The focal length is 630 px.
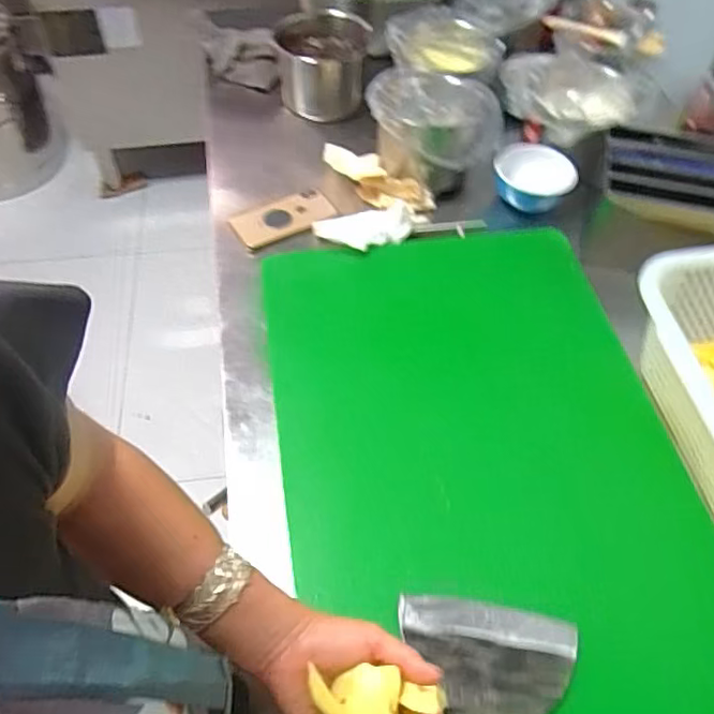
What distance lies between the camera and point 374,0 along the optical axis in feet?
3.348

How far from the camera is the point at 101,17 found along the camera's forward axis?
1.502m

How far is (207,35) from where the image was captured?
1112mm

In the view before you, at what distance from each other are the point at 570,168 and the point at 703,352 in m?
0.309

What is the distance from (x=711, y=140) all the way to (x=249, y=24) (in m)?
0.769

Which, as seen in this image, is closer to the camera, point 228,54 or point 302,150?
point 228,54

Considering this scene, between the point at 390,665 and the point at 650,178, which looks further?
the point at 650,178

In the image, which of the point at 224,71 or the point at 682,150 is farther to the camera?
the point at 224,71

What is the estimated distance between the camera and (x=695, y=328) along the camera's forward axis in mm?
709

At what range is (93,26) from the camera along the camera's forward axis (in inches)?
60.60

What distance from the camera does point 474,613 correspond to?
0.549m

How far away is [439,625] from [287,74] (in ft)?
2.647

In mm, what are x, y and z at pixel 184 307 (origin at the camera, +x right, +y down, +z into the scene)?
(-560, -162, 2037)

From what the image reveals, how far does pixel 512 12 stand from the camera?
1000mm

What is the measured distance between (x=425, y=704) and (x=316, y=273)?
0.507m

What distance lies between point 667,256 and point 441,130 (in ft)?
1.095

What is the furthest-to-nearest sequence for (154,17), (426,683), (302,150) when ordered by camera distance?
(302,150) → (154,17) → (426,683)

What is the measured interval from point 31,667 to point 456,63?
3.248ft

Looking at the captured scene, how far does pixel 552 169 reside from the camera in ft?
2.847

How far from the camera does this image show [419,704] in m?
0.422

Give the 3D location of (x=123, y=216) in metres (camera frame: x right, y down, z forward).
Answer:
(-0.725, -0.438, 1.947)

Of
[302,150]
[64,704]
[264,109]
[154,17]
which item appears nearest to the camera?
[64,704]

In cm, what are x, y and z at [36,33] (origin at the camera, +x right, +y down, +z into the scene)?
(-90.3, -91.2, 176.7)
